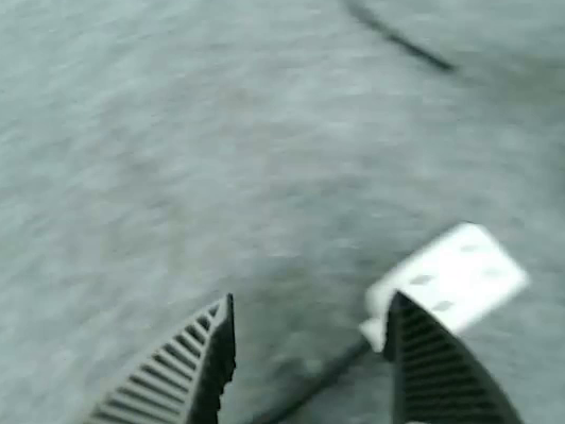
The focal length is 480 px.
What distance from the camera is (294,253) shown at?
210 millimetres

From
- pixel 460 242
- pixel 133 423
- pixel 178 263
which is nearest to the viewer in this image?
pixel 133 423

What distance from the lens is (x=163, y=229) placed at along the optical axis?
0.734ft

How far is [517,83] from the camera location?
24.3 cm

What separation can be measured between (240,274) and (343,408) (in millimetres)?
69

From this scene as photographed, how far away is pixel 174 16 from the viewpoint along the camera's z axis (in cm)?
30.1

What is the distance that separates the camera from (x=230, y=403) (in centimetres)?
18.2

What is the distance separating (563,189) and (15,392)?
0.810 ft

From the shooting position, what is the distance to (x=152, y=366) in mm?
97

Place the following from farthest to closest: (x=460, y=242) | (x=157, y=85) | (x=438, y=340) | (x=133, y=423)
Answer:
(x=157, y=85), (x=460, y=242), (x=438, y=340), (x=133, y=423)

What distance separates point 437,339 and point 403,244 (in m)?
0.10

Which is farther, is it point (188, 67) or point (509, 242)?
point (188, 67)

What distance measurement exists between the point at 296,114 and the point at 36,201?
0.14 meters

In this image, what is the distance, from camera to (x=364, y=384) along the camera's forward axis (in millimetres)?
179

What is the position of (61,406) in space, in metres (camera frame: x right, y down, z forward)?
(-0.088, 0.077, 0.189)

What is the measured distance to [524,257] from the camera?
197 millimetres

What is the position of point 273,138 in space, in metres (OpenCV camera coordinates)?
(-0.005, -0.037, 0.243)

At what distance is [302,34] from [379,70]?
5.3 cm

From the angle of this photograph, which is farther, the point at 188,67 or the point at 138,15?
the point at 138,15

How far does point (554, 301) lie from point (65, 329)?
201 millimetres

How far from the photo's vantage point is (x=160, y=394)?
0.09m

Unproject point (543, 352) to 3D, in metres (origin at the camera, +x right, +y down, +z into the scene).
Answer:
(0.098, 0.052, 0.178)

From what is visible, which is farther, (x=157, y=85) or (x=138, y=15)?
(x=138, y=15)
